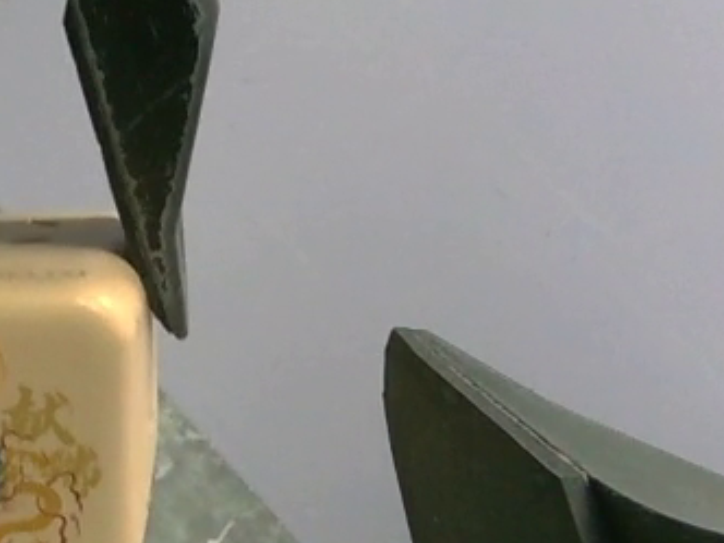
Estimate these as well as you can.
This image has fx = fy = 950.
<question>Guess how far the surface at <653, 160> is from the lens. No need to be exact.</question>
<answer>0.64m</answer>
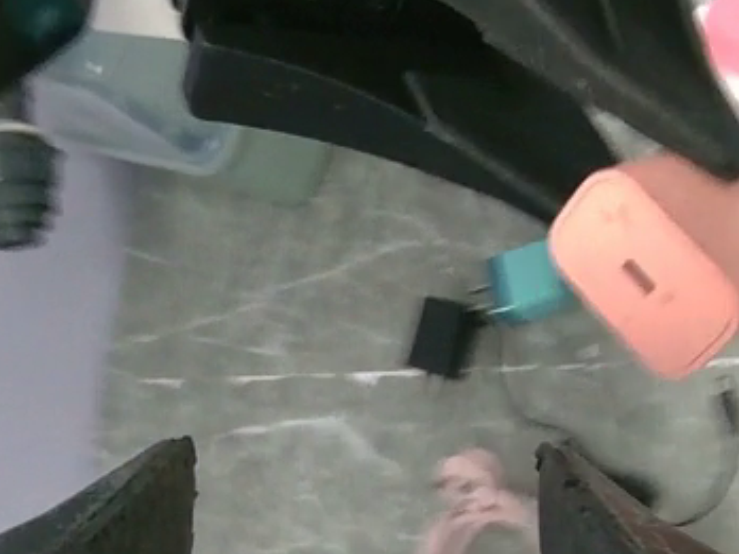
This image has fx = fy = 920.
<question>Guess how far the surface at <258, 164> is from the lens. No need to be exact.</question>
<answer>0.66m</answer>
